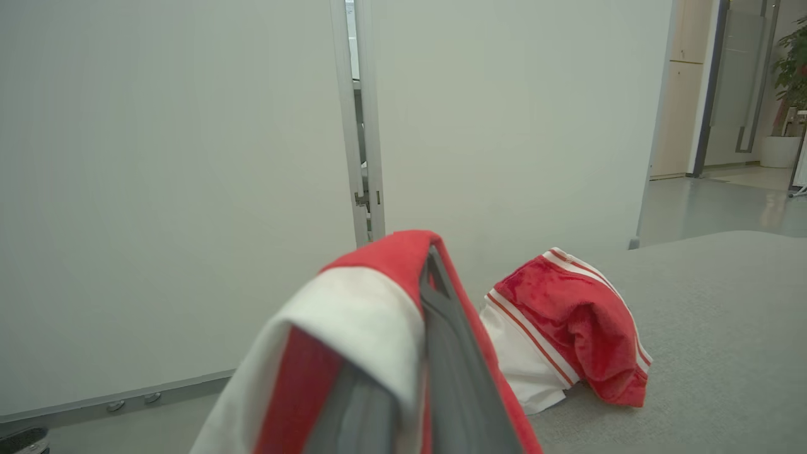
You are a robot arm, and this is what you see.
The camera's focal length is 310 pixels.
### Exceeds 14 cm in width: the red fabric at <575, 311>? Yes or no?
no

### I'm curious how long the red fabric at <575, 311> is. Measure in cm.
15.8

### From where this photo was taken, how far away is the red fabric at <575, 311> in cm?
27.3

